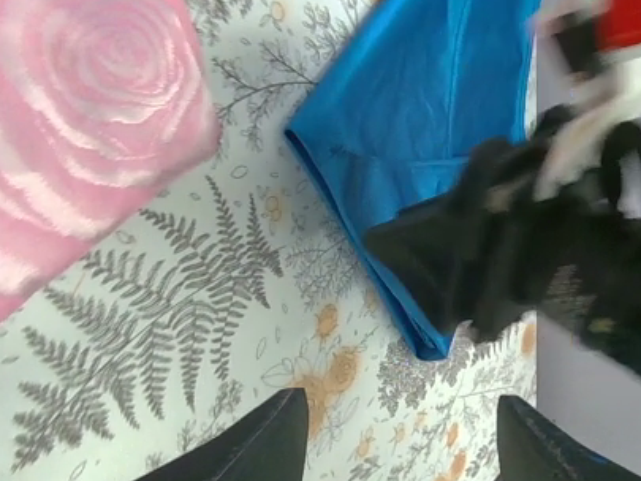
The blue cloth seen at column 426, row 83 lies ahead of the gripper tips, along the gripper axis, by 31.6 cm.
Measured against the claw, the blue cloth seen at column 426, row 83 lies right.
